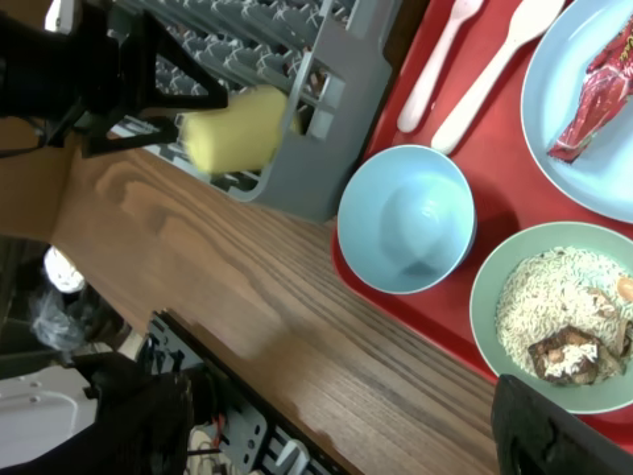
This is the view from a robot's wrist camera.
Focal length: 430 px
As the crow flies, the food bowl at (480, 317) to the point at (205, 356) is 0.33 m.
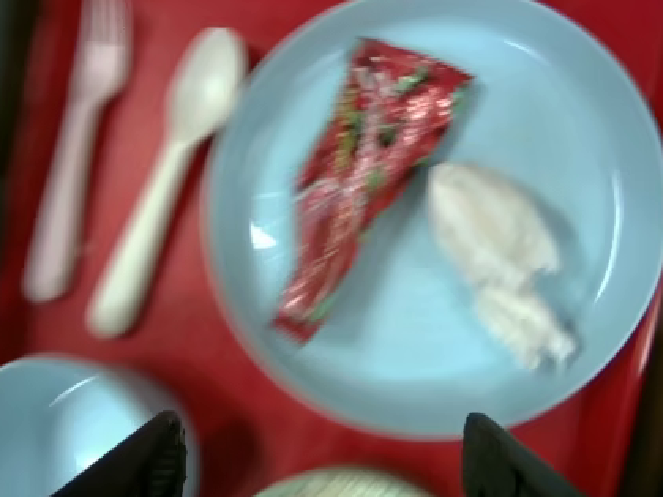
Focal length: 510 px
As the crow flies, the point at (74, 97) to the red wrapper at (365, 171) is 0.16 m.
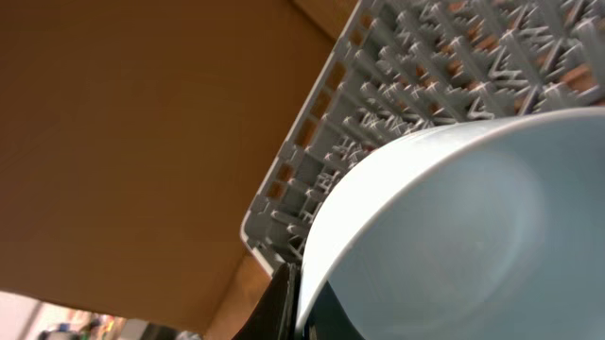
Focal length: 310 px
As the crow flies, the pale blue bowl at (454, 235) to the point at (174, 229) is 0.55 m.
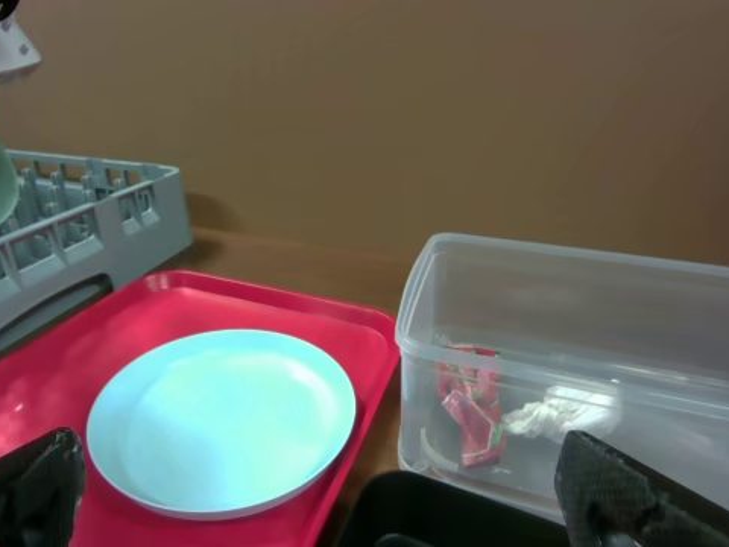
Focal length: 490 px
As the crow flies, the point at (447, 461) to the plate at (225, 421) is 0.16 m.
